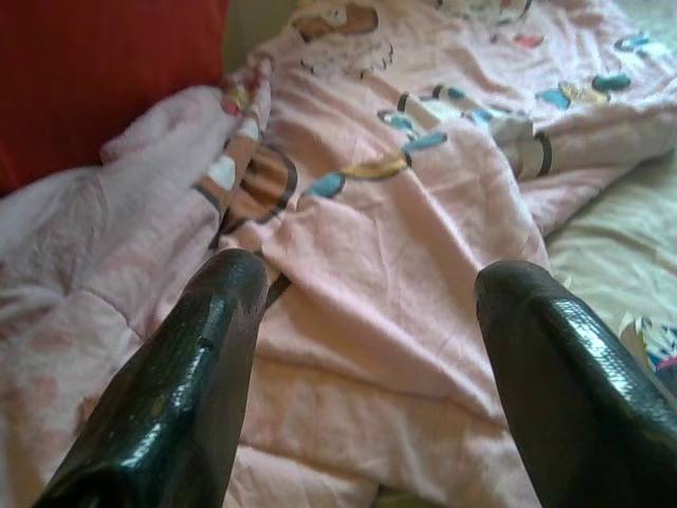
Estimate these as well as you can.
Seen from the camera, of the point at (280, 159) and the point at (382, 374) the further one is the point at (280, 159).
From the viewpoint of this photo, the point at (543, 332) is 6.9 cm away.
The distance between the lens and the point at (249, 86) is 61.3 cm.
